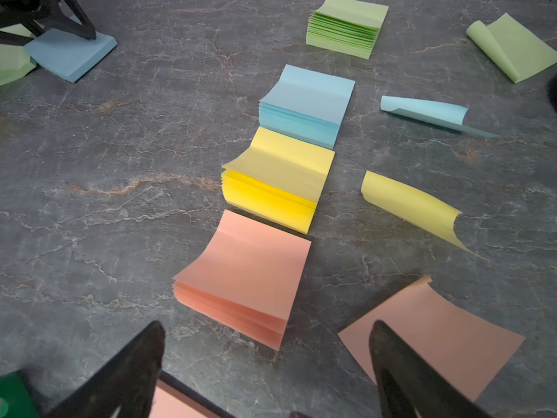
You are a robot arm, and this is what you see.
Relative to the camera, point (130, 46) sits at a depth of 29.3 centimetres.
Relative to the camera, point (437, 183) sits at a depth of 21.4 centimetres.
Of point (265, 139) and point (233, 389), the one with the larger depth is point (265, 139).
